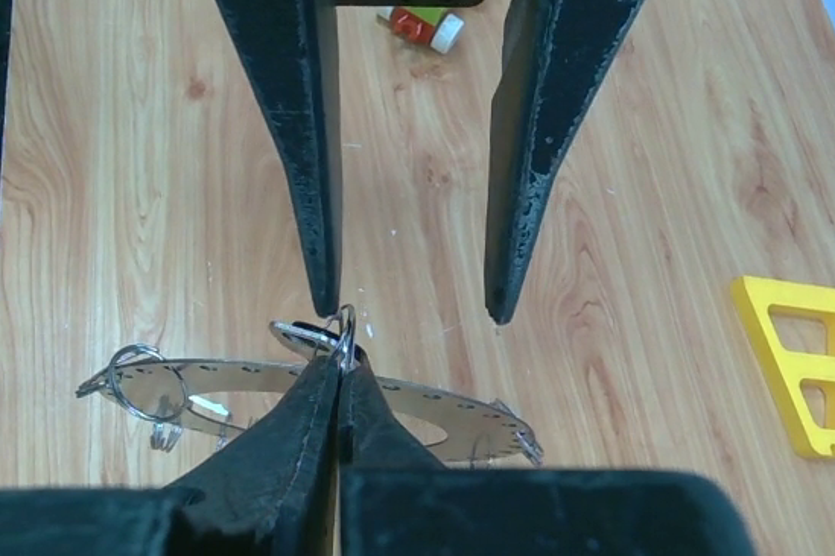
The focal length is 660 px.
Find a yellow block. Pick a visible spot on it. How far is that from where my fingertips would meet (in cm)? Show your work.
Where the fingertips would meet: at (341, 376), depth ~ 14.9 cm
Yellow block: at (765, 296), depth ~ 46.2 cm
Forward = object depth - fingertip depth = 46.2 - 14.9 = 31.3 cm
Right of the fingertips ~ 29.0 cm
Down from the fingertips ~ -1.8 cm
Total distance = sqrt(forward**2 + right**2 + down**2) = sqrt(31.3**2 + 29.0**2 + (-1.8)**2) = 42.7 cm
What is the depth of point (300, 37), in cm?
11.1
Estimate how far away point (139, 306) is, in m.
0.38
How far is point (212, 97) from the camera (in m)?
0.43
